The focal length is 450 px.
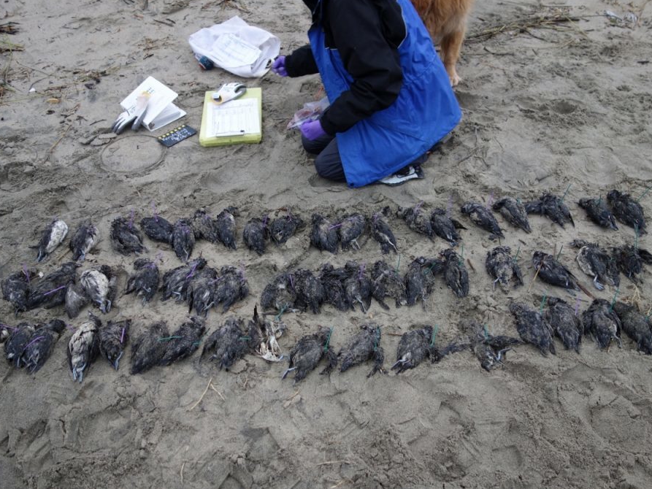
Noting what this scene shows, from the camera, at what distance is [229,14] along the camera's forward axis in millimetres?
6386

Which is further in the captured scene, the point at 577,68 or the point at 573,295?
the point at 577,68

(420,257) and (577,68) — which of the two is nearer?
(420,257)

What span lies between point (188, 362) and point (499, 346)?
79.8 inches

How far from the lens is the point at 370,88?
334 cm

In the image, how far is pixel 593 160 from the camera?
13.8 feet

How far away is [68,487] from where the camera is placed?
2454 millimetres

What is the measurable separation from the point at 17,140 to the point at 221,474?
4064 millimetres

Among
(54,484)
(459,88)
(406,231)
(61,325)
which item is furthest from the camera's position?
(459,88)

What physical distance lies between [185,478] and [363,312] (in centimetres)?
151

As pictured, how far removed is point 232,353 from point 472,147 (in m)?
2.97

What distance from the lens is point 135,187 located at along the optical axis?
415cm

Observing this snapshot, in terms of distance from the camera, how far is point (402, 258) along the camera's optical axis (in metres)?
3.56

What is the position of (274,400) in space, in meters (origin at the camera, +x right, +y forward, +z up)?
(-0.31, 2.76, -0.95)

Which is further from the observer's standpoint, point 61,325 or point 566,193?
point 566,193

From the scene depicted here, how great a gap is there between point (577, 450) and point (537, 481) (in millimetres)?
311

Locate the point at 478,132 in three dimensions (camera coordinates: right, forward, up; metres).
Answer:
(1.52, 4.52, 1.12)

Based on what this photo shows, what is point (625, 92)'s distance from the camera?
4.91 meters

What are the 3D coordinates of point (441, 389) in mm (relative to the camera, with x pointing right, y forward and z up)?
(702, 2751, -882)

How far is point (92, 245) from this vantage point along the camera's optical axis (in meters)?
3.69

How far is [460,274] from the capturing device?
3.31 meters

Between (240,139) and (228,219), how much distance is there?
109cm

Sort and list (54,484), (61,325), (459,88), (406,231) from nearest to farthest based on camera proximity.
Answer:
1. (54,484)
2. (61,325)
3. (406,231)
4. (459,88)
